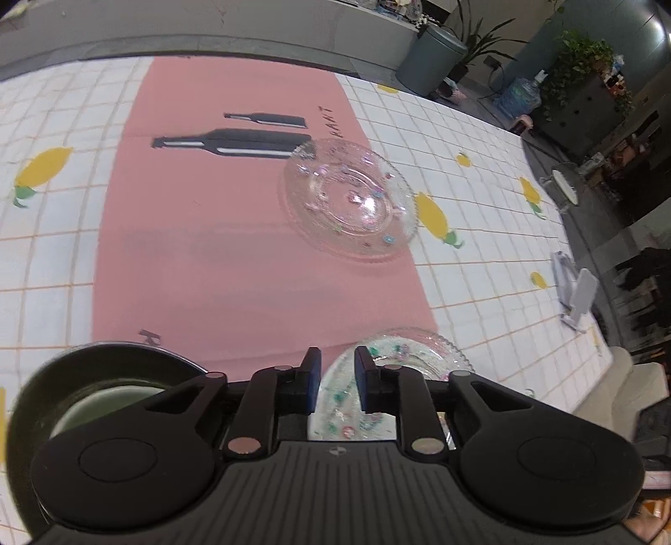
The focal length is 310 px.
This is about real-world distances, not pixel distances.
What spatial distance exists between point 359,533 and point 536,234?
0.560 m

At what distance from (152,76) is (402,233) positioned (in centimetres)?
36.9

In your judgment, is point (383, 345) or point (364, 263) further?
point (364, 263)

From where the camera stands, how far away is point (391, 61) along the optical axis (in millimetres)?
1415

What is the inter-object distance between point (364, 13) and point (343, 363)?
1624 mm

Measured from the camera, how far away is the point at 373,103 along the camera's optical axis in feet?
1.390

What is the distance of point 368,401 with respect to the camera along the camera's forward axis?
9.9 centimetres

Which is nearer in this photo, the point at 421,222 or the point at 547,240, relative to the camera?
the point at 421,222

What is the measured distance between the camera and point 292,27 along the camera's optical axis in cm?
111.9

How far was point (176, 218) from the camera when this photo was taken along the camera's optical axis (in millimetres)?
226

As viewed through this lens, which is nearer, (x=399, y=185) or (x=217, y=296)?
(x=217, y=296)

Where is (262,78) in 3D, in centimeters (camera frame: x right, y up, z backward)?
(-10.0, 27.3, -35.2)

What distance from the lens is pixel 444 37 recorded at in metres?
1.118

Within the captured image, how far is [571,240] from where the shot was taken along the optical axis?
1.642 m

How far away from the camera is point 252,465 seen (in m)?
0.053

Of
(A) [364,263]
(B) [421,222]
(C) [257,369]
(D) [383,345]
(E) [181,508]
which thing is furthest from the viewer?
(B) [421,222]

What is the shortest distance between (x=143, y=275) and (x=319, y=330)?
5.48 inches

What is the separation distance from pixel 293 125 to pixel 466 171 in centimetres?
27.7

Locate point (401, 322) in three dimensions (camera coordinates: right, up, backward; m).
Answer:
(0.057, -0.037, -0.268)

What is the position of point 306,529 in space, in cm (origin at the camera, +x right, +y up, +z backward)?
(-0.5, -4.0, -3.9)

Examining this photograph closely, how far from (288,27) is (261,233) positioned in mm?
1454

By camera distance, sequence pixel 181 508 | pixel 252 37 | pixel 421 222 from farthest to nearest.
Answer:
1. pixel 252 37
2. pixel 421 222
3. pixel 181 508

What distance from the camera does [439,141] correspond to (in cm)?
44.9
